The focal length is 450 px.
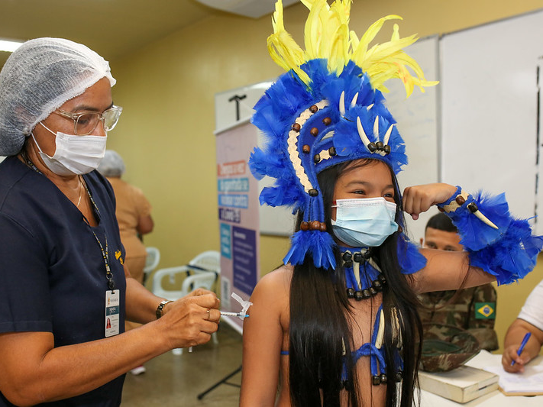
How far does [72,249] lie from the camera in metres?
1.15

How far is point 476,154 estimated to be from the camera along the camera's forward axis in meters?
3.07

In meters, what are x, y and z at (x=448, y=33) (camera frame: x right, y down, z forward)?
(1.24, -1.18, 3.15)

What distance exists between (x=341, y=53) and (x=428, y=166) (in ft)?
7.35

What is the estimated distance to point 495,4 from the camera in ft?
9.58

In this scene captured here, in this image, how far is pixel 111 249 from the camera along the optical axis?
4.40 feet

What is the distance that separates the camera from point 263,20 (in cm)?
461

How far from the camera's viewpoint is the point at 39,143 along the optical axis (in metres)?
1.19

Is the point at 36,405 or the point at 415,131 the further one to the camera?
the point at 415,131

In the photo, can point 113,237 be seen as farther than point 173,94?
No

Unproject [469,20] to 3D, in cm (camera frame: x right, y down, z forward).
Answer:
(133, -124, 304)

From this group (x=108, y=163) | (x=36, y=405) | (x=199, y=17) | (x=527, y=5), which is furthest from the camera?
(x=199, y=17)

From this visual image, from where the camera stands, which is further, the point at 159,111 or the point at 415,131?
the point at 159,111

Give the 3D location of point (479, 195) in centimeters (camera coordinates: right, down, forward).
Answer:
(65, -3, 140)

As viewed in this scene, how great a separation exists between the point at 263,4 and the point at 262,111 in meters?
3.24

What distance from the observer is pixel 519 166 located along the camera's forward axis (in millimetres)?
2878

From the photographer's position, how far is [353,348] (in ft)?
4.16

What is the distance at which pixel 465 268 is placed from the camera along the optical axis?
143cm

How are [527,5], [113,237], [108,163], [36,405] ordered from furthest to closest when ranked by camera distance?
[108,163]
[527,5]
[113,237]
[36,405]

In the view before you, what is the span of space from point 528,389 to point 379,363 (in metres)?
0.80

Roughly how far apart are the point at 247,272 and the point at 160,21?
12.7 feet

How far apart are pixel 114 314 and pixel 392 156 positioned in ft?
3.01

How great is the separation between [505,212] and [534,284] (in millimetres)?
1835
